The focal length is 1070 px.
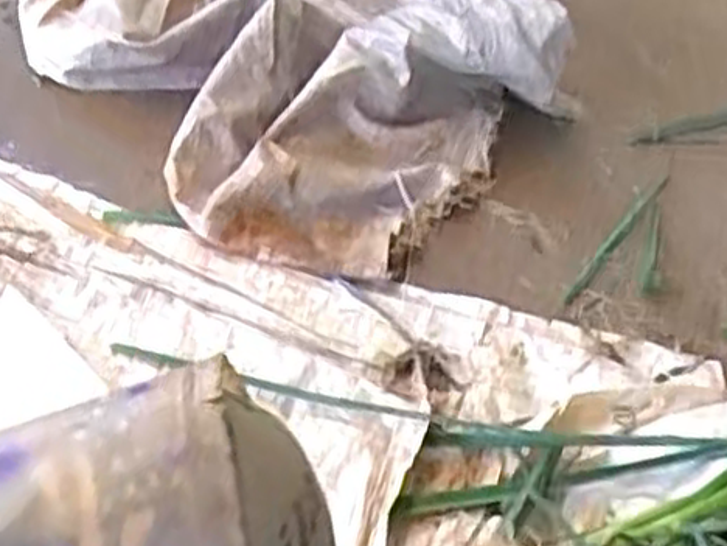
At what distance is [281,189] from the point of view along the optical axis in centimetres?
99.5

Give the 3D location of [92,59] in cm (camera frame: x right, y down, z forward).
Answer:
(-28.1, -22.0, 108.4)

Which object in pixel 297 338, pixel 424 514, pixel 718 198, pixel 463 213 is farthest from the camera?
pixel 718 198

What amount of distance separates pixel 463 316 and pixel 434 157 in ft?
0.599

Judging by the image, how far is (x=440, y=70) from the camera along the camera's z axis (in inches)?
40.42

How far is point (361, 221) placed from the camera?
39.54 inches

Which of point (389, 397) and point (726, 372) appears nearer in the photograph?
point (389, 397)

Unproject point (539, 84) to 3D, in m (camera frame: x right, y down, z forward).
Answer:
(0.170, -0.182, 1.041)

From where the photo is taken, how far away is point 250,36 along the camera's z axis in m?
1.054

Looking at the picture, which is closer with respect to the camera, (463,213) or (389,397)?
(389,397)

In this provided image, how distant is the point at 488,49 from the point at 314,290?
28.5 cm

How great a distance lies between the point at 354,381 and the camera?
893 millimetres

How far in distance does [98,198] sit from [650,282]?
526 millimetres

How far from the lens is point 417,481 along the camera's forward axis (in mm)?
843

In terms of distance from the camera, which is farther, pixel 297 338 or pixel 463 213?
pixel 463 213

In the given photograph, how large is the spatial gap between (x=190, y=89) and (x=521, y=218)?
0.364 m

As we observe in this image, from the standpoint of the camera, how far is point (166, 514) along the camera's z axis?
320mm

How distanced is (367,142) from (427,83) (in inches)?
3.29

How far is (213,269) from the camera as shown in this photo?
972mm

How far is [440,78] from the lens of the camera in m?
1.026

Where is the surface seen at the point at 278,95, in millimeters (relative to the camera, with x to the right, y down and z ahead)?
(-84, -177, 1058)

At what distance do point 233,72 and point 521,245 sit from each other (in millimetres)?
332

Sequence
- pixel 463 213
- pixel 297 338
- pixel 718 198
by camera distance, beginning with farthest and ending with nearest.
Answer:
pixel 718 198, pixel 463 213, pixel 297 338
